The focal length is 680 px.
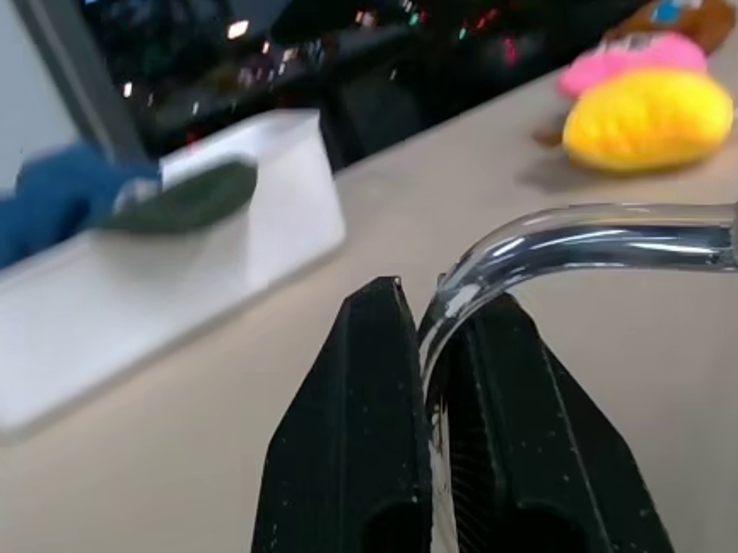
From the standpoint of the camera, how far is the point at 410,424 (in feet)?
0.215

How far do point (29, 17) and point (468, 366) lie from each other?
785mm

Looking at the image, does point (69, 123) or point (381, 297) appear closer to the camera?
point (381, 297)

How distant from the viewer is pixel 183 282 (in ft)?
1.263

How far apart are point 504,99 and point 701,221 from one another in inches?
23.86

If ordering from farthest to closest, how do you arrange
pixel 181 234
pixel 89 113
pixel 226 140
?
pixel 89 113
pixel 226 140
pixel 181 234

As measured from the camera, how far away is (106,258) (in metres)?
0.355

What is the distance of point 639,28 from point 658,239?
1.804 feet

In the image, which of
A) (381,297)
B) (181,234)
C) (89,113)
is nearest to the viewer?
(381,297)

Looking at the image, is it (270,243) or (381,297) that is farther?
(270,243)

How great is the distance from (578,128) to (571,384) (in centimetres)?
35.6

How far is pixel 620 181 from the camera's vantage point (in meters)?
0.398

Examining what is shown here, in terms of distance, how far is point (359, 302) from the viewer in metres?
0.082

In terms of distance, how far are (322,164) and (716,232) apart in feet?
1.172

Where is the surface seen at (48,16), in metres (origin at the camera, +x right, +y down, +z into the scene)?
(-0.343, -0.279, 0.697)

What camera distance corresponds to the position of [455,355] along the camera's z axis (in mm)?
80

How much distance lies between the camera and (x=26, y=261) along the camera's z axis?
35.1cm

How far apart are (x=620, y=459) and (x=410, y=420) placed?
2.0 centimetres

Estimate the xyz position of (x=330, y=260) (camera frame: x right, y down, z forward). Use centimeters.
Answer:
(-2.5, -1.1, 44.2)

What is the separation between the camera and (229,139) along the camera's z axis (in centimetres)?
47.9

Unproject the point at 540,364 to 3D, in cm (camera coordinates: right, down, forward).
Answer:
(1.8, 0.9, 7.3)

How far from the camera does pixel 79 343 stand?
1.185 feet

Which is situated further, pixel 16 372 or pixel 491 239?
pixel 16 372
